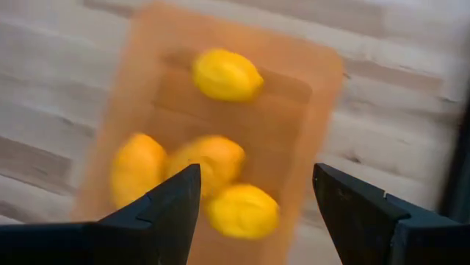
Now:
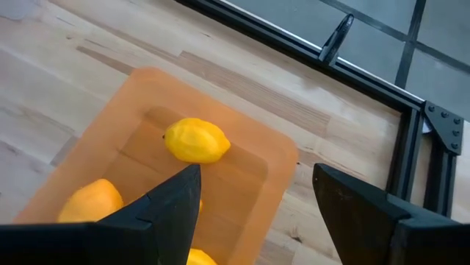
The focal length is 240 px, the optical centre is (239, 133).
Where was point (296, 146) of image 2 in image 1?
[343, 57]
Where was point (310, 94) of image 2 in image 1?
out of view
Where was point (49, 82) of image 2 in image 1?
[68, 48]
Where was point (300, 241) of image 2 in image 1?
[359, 161]
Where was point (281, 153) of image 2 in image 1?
[325, 69]
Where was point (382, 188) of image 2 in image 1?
[464, 86]
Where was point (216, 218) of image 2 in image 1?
[263, 153]
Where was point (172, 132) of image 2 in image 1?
[197, 72]
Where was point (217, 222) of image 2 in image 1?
[265, 156]
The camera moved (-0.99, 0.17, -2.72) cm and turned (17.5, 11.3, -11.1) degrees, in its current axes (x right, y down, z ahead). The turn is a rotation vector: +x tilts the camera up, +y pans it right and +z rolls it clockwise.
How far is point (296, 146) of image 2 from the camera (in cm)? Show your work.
Same point in image 1: (343, 57)
Lens distortion: small
With the camera's turn undone = (343, 57) rotated by (-17.5, -11.3, 11.1) degrees = (292, 150)
Parallax in x = 292 - 296 = -4 px, too small to triangulate
Depth ≈ 31.1 cm
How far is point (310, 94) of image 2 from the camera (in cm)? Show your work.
Same point in image 1: out of view, so can't triangulate
Depth ≈ 34.0 cm
